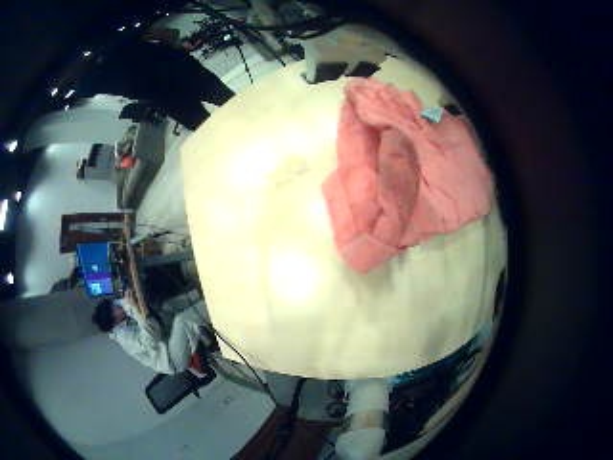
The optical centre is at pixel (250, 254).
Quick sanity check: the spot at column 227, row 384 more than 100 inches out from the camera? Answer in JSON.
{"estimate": false}
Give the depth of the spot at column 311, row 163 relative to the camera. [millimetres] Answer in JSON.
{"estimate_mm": 210}
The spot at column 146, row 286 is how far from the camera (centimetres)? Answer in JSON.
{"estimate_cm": 156.2}
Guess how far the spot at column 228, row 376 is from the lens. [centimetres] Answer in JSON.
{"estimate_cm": 161.3}
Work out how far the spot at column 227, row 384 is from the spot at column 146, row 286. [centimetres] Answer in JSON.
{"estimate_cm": 168.9}
